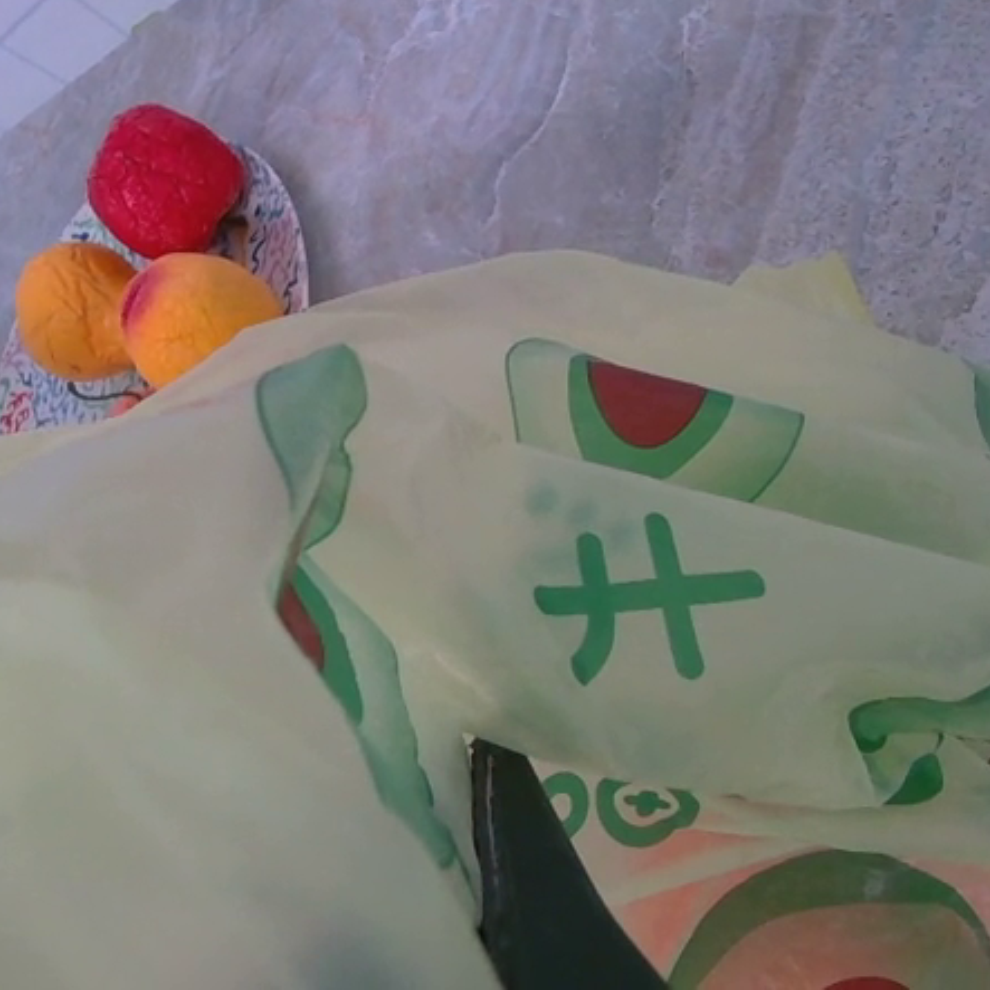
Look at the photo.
Question: For my lab report, what is the width of the red fruit @ 164,179, in cm? A rough figure will do.
Answer: 6 cm.

Question: What's the camera depth reading for the red fruit @ 164,179, in cm? A rough figure will do.
Answer: 37 cm.

Question: distance from camera to the patterned plate, in cm? A rough figure will do.
Answer: 40 cm.

